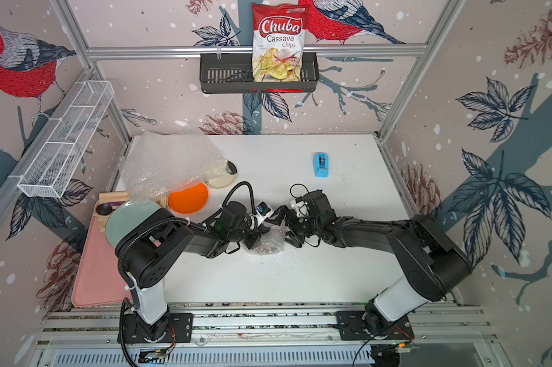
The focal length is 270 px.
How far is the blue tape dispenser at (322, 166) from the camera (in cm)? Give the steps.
Edges: (322, 152), (322, 179)
Physical size ≈ 11.2 cm
Size in pixels = 179 - 152 = 27 px
Depth = focal length * physical size / size in pixels = 270 * 11.2 / 27 = 112.0 cm
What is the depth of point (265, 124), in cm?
123.4
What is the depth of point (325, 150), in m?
1.171
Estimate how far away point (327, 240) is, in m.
0.701
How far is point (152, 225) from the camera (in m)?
0.486
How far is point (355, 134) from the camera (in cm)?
124.9
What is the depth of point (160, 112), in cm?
117.0
